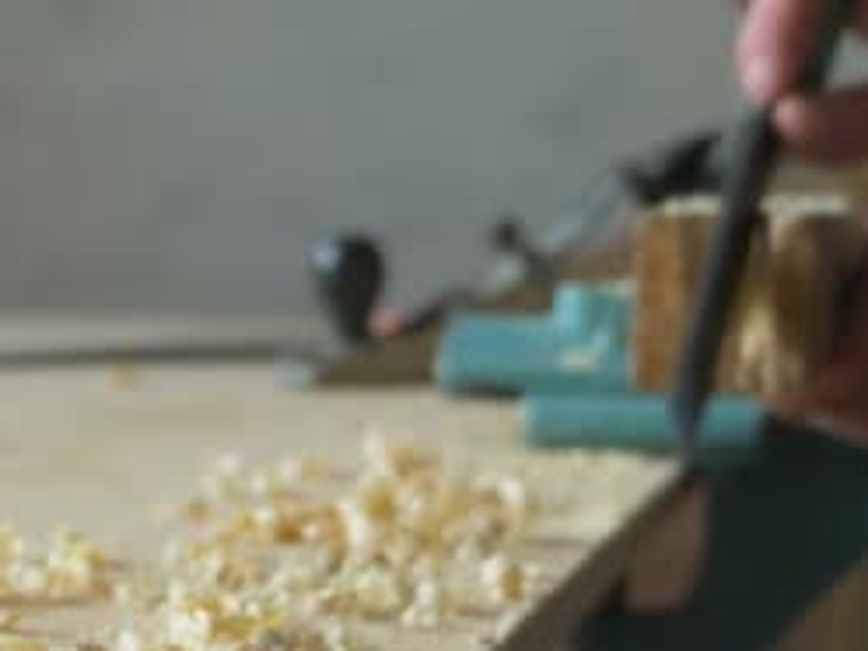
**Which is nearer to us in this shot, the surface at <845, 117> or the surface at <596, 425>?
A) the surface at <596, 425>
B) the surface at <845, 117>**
B

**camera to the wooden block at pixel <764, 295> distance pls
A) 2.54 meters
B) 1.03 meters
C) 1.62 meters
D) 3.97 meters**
B

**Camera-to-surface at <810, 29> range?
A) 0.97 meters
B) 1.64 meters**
A

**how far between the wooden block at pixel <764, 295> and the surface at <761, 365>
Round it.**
0.03 meters

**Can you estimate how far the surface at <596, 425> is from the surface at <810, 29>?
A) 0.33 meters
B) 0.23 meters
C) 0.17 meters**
B

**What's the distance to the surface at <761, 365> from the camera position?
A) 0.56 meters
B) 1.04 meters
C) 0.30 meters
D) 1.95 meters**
B

